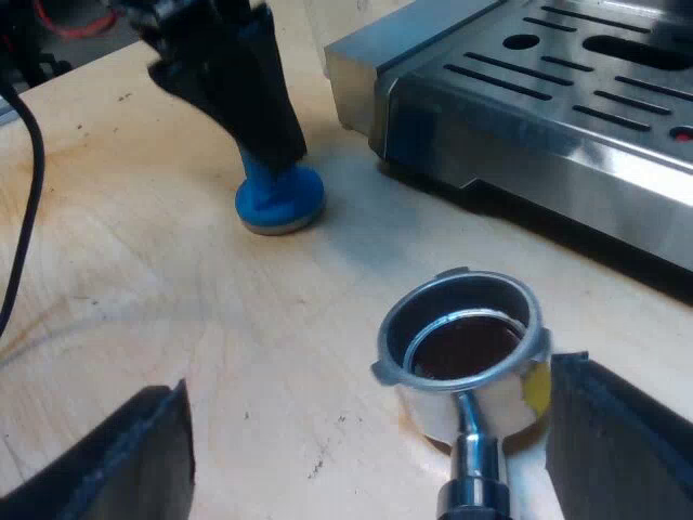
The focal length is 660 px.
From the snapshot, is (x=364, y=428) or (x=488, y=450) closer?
(x=488, y=450)

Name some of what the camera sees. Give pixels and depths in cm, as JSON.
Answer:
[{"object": "holder", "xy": [455, 286], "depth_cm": 25.6}]

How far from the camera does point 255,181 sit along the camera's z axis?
0.35 m

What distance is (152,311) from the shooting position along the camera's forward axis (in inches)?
13.03

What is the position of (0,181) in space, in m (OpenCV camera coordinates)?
(-0.243, -0.062, 0.457)

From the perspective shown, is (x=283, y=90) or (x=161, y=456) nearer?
(x=161, y=456)

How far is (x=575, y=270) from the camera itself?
30.1 cm

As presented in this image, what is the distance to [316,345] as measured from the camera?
295 millimetres

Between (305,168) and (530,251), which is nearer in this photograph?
(530,251)

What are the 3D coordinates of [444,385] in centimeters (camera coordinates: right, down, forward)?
(2.9, 3.7, 21.8)

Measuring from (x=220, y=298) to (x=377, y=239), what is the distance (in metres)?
0.09

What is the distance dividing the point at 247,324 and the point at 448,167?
0.13 m

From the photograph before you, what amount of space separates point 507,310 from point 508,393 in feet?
0.15

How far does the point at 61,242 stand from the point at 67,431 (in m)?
0.15

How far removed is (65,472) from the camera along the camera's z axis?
7.6 cm

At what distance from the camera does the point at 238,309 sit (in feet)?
1.05

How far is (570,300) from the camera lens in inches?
11.36

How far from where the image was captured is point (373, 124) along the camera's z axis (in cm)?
36.8
